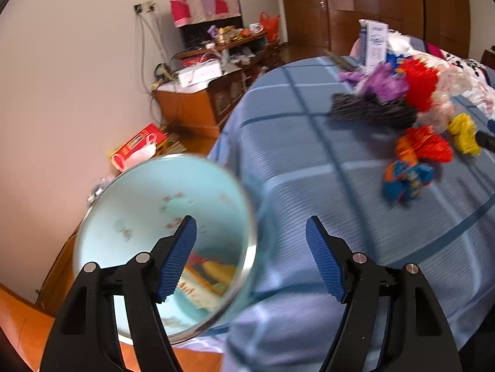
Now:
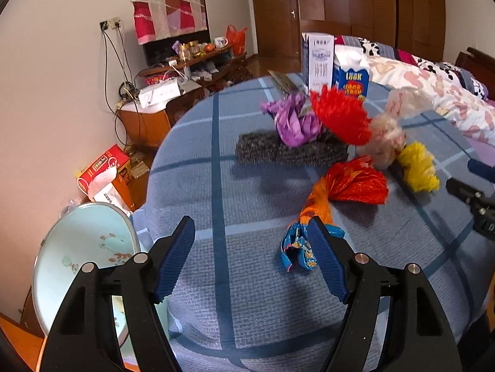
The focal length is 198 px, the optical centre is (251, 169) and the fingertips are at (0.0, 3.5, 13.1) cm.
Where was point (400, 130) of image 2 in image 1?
[451, 103]
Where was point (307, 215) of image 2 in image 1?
[406, 155]
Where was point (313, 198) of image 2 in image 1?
[403, 147]
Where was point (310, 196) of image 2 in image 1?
[399, 146]
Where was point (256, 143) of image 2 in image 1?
[350, 100]
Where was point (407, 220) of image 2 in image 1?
[462, 174]
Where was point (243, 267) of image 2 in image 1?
[366, 193]
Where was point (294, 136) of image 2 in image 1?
[392, 92]
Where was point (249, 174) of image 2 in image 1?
[343, 127]
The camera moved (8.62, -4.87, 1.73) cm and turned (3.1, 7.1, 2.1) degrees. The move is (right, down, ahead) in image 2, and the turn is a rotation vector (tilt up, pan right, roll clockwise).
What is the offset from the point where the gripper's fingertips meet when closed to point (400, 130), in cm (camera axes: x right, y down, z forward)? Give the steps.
Match in image 1: (451, 103)
Lens distortion: too large to triangulate
Depth ≈ 17.6 cm
Right of the camera ≈ 17.2 cm
Down from the camera ≈ -4.5 cm
From the fingertips = (right, down, depth) − fingertips = (17.2, -4.5, 17.6) − (0.0, 3.5, 13.1) = (17.2, -8.0, 4.5) cm
Would closing now pinch that exact spot? no
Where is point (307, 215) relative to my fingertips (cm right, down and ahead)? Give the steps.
Match in image 1: (406, 155)
Lens distortion: too large to triangulate
Depth ≈ 14.8 cm
Right of the camera ≈ 4.4 cm
Down from the camera ≈ 3.6 cm
From the fingertips = (right, down, depth) − fingertips = (4.4, 3.6, 14.8) − (0.0, 3.5, 13.1) = (4.4, 0.1, 1.7) cm
Would closing now pinch that exact spot? no
